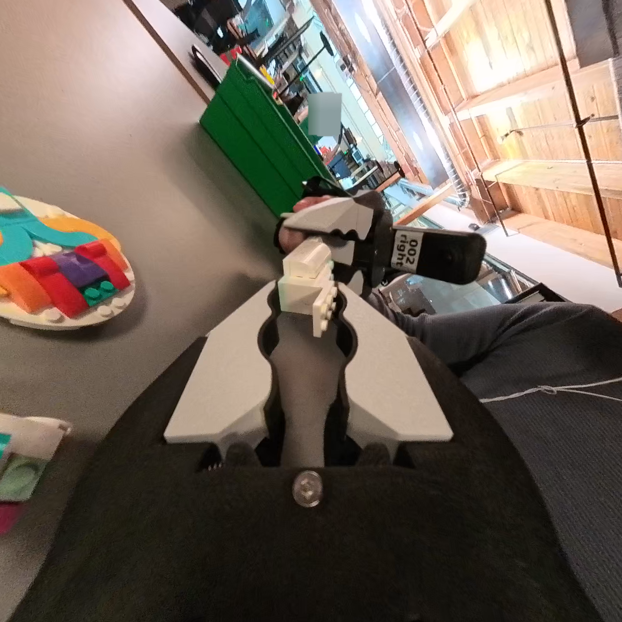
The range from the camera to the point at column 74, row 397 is 10 cm.
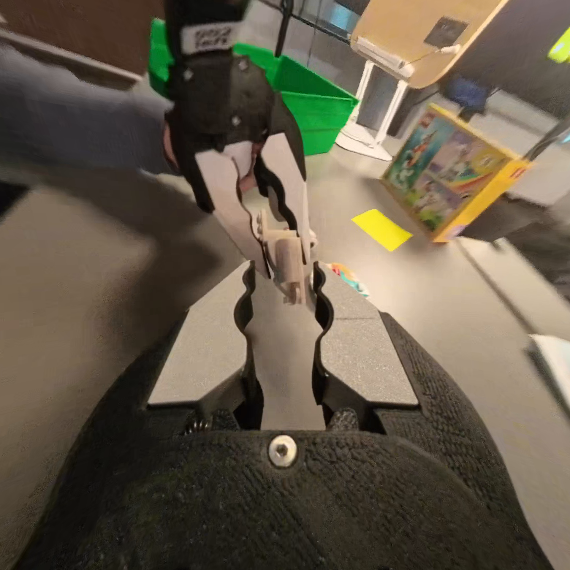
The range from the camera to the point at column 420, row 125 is 42 cm.
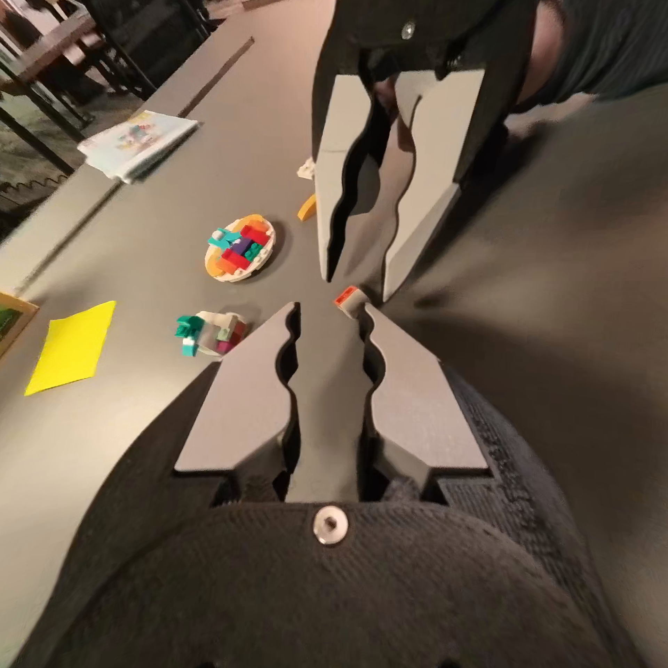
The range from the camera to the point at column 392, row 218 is 20 cm.
